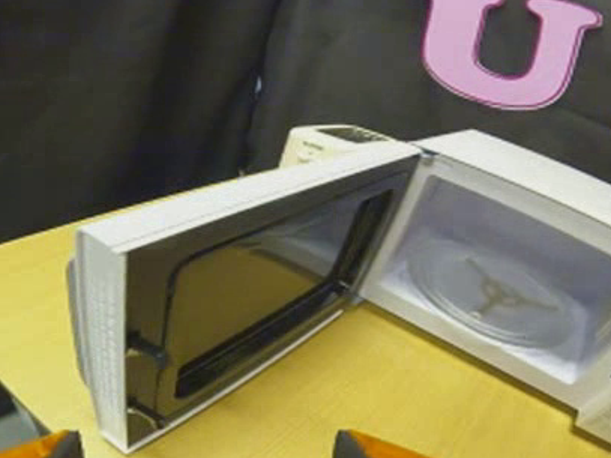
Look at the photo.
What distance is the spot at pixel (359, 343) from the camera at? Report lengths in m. I'd estimate 0.51 meters.
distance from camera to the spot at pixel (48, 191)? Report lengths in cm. Close to 72 centimeters.
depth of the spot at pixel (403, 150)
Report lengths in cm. Somewhere near 44 centimeters.
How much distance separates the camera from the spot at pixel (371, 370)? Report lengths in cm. 47 centimeters or so.
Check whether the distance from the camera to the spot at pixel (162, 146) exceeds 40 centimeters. Yes
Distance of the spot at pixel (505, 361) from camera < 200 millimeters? No
